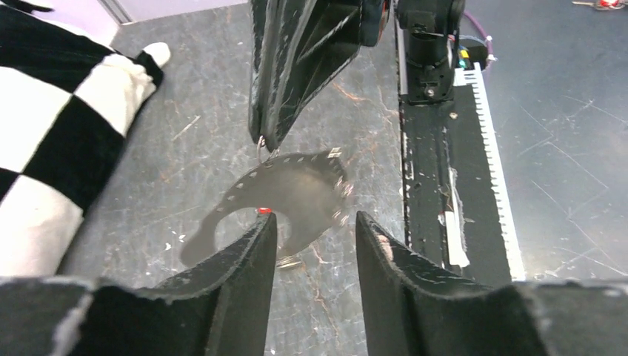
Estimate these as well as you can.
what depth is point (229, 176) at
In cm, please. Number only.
52.5
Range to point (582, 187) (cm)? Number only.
39.7
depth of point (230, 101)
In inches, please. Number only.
24.1
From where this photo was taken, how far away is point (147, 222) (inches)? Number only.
20.3
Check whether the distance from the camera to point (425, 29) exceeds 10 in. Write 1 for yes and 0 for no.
1
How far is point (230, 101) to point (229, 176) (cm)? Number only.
16.9
